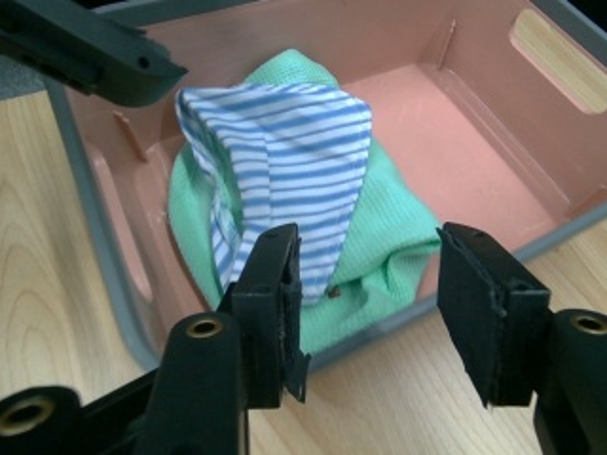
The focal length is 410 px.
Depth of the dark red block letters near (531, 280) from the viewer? not in view
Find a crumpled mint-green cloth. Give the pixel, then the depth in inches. (380, 253), 8.3 inches
